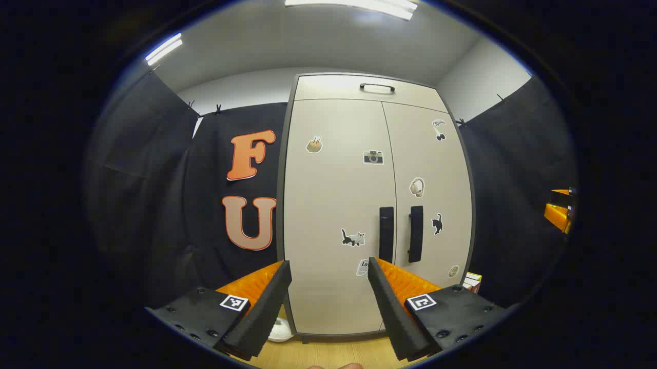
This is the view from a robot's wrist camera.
Question: the camera and the beige double-door shoe cabinet at pixel (360, 205) more than 22 cm apart?
Answer: Yep

Question: How long would a straight line from the spot at pixel (264, 214) to the beige double-door shoe cabinet at pixel (360, 205) be?
Answer: 58.7 cm

Question: Please estimate how far the spot at pixel (369, 251) lies from the spot at pixel (236, 111).
Answer: 120.6 cm

Question: Range to the spot at pixel (434, 197)?
Answer: 33.4 cm

Question: Could you tell me how far apart the spot at pixel (313, 150) and the spot at pixel (215, 100) really are?
Answer: 232.1 cm

Question: Of the spot at pixel (313, 150) and the spot at pixel (369, 251), which is a longer way from the camera?
Answer: The spot at pixel (313, 150)

